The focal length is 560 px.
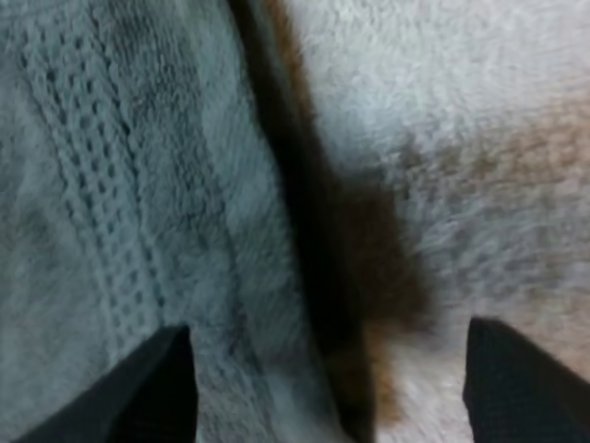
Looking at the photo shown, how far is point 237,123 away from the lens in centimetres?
14.6

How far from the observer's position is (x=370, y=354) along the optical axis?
147 millimetres

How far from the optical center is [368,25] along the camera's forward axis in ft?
0.422

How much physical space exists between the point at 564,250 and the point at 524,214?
1.1 centimetres

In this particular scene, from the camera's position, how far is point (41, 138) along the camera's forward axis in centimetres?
15.4

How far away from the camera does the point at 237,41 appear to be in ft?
0.461

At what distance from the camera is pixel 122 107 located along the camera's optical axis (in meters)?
0.151

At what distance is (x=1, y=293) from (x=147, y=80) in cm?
8.2

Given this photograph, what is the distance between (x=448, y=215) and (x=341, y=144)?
3.1 cm

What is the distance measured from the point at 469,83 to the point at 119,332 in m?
0.113

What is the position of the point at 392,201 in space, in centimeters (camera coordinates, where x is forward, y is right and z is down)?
(13.6, 2.2, -0.7)

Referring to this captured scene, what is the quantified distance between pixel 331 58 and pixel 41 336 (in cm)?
12.0

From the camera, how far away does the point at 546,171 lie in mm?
120

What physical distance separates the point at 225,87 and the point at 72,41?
4.6cm

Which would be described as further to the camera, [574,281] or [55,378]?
[55,378]

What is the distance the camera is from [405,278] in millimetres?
139

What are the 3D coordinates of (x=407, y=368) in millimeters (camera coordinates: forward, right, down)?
(145, 27, 36)

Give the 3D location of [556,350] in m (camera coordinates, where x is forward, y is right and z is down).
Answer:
(0.129, 0.058, 0.027)

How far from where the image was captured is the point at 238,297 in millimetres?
142
